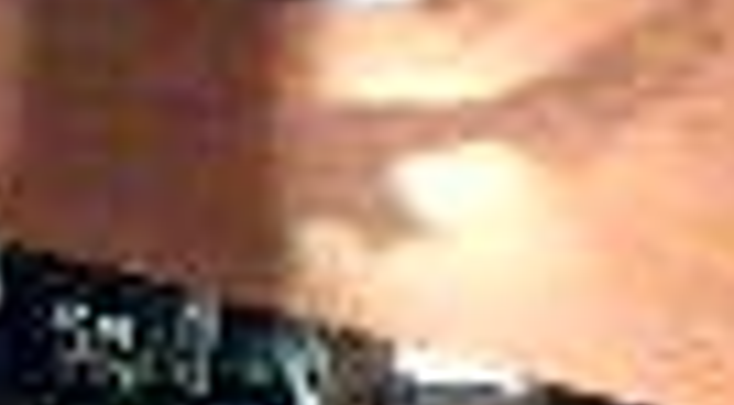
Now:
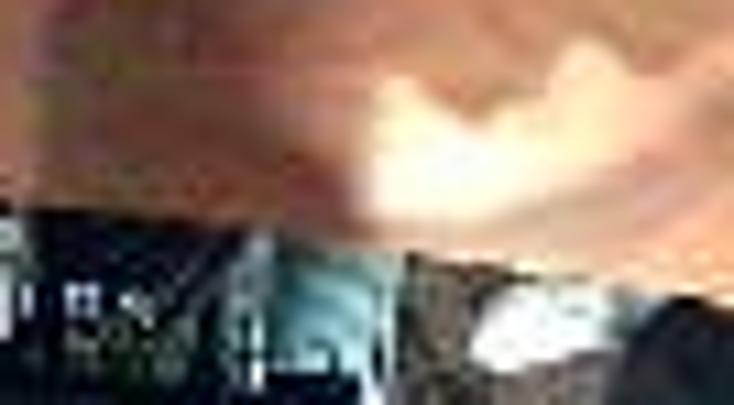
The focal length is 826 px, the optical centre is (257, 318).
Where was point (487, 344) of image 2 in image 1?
[415, 361]
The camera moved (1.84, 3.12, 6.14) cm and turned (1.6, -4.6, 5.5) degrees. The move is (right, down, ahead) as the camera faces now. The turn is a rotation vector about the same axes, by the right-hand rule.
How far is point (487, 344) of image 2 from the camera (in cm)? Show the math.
Same point in image 1: (415, 361)
Lens distortion: small
Without the rotation = (415, 361) rotated by (-1.6, 4.6, -5.5) degrees = (490, 366)
Shift in y = 366 − 344 = 22 px
Pixels from centre = 366 − 318 = 48 px
Depth = (focal length × move down − pixels from centre × move ahead) / shift = (826 × 3.12 − 48 × 6.14) / 22 = (2577.12 − 294.72) / 22 = 2282.4 / 22 = 103.7 cm
